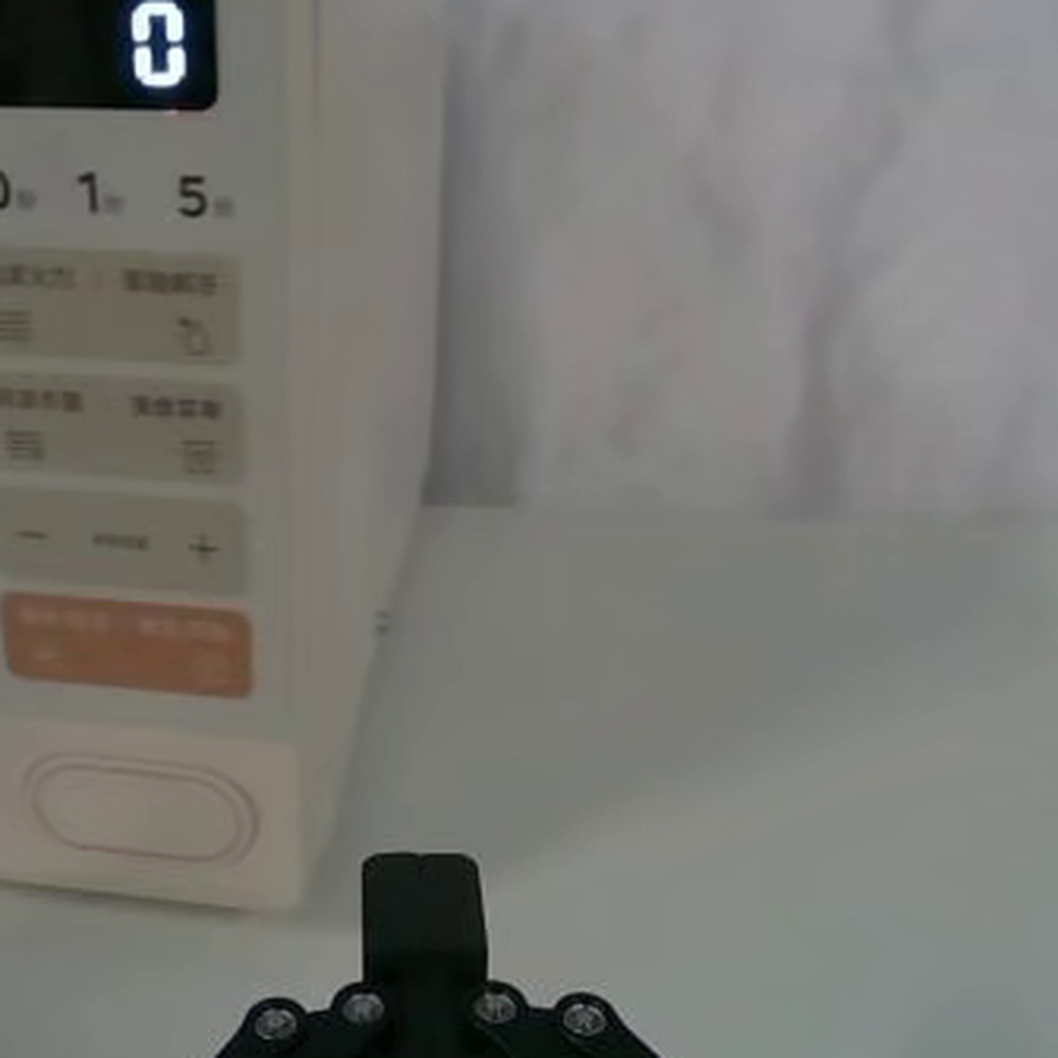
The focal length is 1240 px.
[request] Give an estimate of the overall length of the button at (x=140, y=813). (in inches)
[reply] My estimate is 2.3 inches.
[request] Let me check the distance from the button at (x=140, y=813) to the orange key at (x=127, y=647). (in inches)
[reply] Estimated: 2.0 inches.
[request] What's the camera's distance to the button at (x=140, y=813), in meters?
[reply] I'd say 0.310 meters.
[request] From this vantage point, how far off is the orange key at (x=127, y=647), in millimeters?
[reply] 289 millimeters, roughly.
